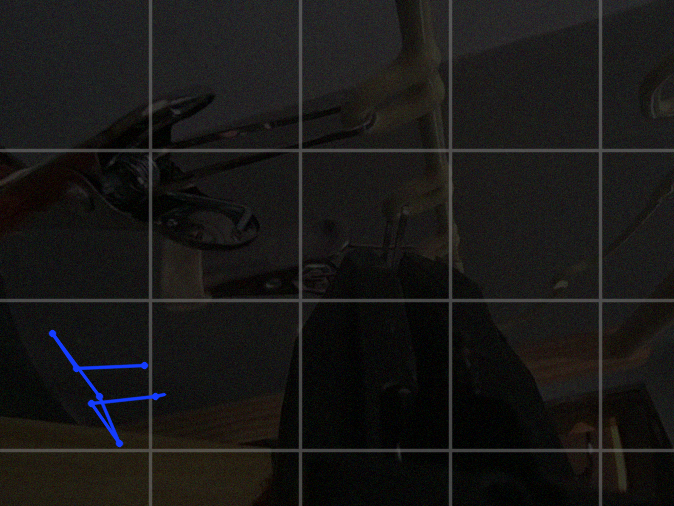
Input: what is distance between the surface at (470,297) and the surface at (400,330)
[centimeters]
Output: Close to 1.4 cm.
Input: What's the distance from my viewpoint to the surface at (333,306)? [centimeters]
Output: 7.7 cm.
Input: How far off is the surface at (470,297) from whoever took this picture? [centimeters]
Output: I'd estimate 7.8 cm.
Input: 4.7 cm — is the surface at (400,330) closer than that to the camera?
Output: nope
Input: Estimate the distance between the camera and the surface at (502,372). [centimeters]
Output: The depth is 6.6 cm.
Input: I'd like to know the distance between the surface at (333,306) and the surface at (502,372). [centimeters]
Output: I'd say 2.6 cm.
